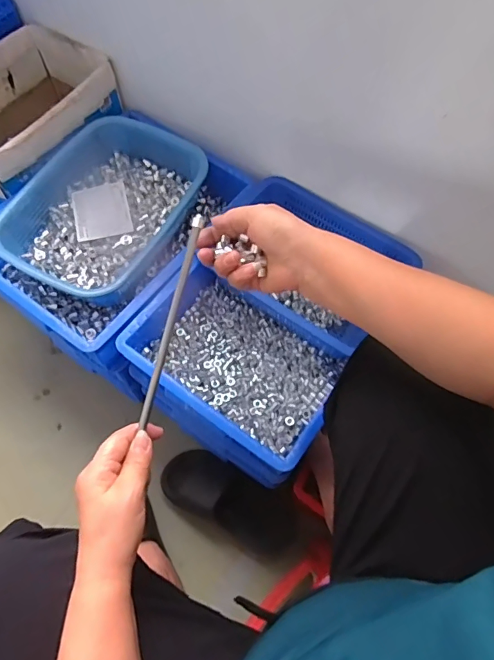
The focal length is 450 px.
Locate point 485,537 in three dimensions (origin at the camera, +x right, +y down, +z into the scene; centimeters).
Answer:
(21.3, 18.5, 40.2)

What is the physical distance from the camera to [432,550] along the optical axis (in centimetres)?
41.4

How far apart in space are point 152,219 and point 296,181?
10.31 inches

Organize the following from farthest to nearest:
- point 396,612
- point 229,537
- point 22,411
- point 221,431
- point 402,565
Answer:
point 22,411 > point 229,537 > point 221,431 > point 402,565 > point 396,612

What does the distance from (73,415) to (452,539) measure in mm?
738

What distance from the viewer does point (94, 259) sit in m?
0.733

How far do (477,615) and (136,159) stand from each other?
841 millimetres

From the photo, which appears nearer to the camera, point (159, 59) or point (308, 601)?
point (308, 601)

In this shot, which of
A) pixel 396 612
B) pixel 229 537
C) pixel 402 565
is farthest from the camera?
pixel 229 537

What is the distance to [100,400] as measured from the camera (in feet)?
3.049

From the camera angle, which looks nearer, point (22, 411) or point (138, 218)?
point (138, 218)

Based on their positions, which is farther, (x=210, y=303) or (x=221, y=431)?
(x=210, y=303)

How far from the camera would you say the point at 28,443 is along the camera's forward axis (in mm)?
888

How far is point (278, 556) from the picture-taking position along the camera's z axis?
2.651 feet

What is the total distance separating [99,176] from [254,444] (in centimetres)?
56.6

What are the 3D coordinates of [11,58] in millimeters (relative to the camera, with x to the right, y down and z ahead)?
(-441, -510, 828)

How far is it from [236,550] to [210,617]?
0.340 metres

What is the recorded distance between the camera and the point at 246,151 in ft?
2.634

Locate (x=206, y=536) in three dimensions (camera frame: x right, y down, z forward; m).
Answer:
(-0.071, 0.368, 0.819)

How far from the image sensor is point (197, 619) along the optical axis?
46.7 cm

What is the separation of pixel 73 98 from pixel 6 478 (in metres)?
0.693

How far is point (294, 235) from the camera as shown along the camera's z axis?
0.399 metres

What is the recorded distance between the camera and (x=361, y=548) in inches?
17.17
